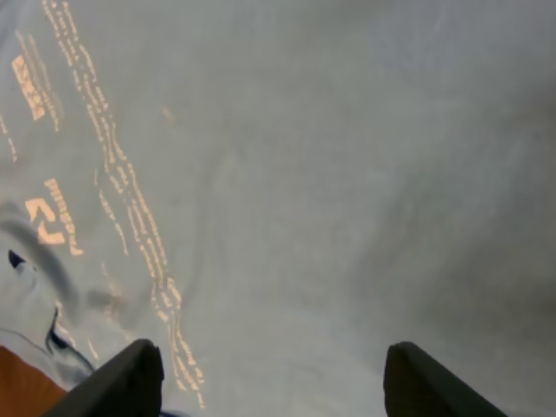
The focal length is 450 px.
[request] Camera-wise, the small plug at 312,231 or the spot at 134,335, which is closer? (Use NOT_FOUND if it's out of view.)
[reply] NOT_FOUND
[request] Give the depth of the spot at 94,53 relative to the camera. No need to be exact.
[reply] ~9 inches.
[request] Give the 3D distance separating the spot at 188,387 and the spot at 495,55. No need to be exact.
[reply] ~10 inches.
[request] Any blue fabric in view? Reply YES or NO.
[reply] YES.
